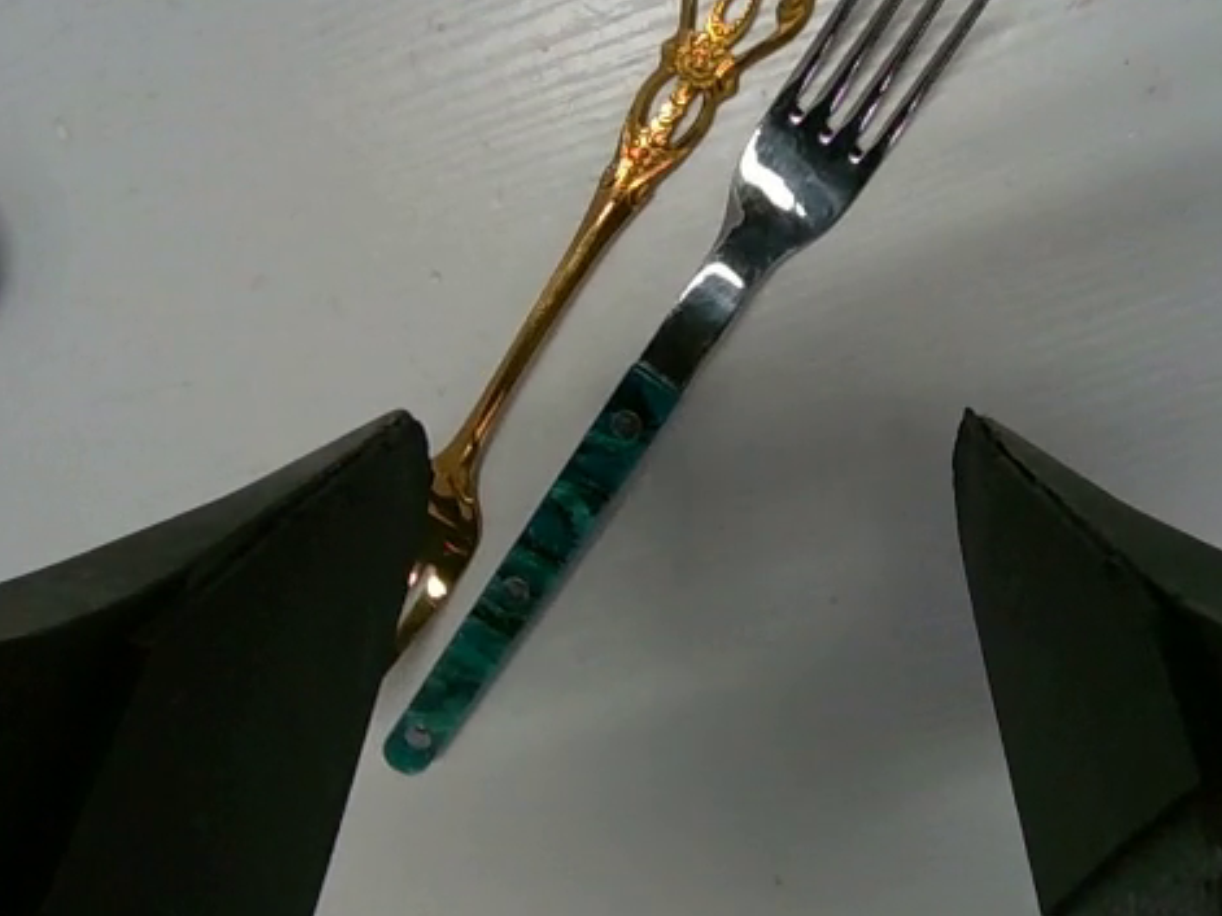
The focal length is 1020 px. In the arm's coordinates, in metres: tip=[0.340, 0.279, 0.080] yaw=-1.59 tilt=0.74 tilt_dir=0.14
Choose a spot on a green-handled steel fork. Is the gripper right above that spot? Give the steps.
Green-handled steel fork: at (694, 343)
Spot straight below the gripper: (752, 359)
Gap right in the image ≈ -0.012 m
Gap up in the image ≈ 0.004 m
Image right, in the arm's axes = (cos(yaw), sin(yaw)) = (cos(-1.59), sin(-1.59)) = (-0.019, -1.000)
Image up, in the arm's axes = (-sin(yaw), cos(yaw)) = (1.000, -0.019)
Move = gap right × image right + gap up × image up = -0.012 × (-0.019, -1.000) + 0.004 × (1.000, -0.019) = (0.004, 0.012) m
Goal = tip + move = (0.340, 0.279) + (0.004, 0.012) = (0.344, 0.291) m
Length of the move = √(0.004² + 0.012²) = 0.013 m
Lined up (within 0.02 m)? 0.013 < 0.02, so yes
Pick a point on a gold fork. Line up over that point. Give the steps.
Gold fork: at (644, 146)
Spot straight below the gripper: (752, 359)
Gap right in the image ≈ -0.022 m
Gap up in the image ≈ 0.044 m
Image right, in the arm's axes = (cos(yaw), sin(yaw)) = (cos(-1.59), sin(-1.59)) = (-0.019, -1.000)
Image up, in the arm's axes = (-sin(yaw), cos(yaw)) = (1.000, -0.019)
Move = gap right × image right + gap up × image up = -0.022 × (-0.019, -1.000) + 0.044 × (1.000, -0.019) = (0.044, 0.021) m
Goal = tip + move = (0.340, 0.279) + (0.044, 0.021) = (0.384, 0.300) m
Length of the move = √(0.044² + 0.021²) = 0.049 m
Already lined up (within 0.02 m)? 0.049 ≥ 0.02, so no
